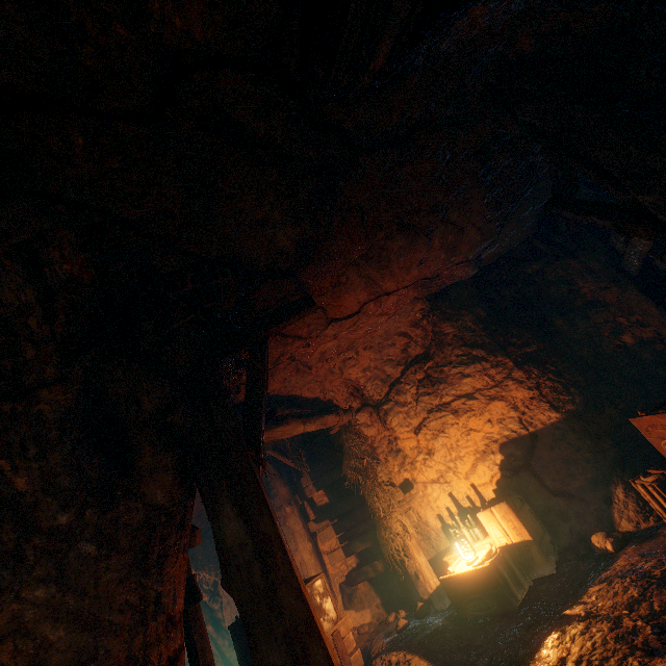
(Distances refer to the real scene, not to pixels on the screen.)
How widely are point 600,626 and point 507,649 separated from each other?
1382 millimetres

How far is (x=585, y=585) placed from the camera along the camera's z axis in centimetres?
421

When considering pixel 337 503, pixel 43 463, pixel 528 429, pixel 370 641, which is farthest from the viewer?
pixel 337 503

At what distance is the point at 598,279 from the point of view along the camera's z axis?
5559 mm

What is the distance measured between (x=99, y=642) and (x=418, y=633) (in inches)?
204

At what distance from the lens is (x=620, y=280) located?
5059 millimetres

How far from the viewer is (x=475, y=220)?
475 centimetres

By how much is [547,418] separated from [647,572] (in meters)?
2.38

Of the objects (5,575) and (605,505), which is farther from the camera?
(605,505)

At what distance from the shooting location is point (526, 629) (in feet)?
13.8

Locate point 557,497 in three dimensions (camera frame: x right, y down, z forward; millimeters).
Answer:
(3709, 2728, 5508)

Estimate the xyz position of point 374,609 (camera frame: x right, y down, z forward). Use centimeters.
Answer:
(88, 591, 712)

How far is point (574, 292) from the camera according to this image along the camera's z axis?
19.0ft

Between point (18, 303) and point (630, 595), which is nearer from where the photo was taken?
point (18, 303)

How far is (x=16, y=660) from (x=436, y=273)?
593 centimetres

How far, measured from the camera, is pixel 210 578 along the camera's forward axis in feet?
33.9

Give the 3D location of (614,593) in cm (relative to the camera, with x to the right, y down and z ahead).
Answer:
(296, 274, 351)

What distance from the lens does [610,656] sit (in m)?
2.87

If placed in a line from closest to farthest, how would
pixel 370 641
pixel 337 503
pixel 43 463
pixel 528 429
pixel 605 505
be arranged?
pixel 43 463
pixel 605 505
pixel 528 429
pixel 370 641
pixel 337 503

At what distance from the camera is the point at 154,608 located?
99.3 inches

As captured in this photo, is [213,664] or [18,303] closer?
[18,303]

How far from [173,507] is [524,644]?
424 cm

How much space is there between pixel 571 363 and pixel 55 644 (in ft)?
22.5
